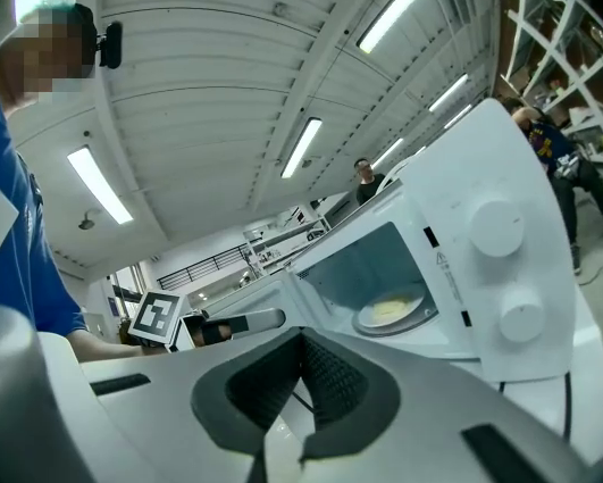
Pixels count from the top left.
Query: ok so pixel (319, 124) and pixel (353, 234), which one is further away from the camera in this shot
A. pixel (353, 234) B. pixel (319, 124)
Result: B
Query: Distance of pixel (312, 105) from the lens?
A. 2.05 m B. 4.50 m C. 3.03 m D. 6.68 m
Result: A
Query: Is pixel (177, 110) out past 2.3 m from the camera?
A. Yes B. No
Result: B
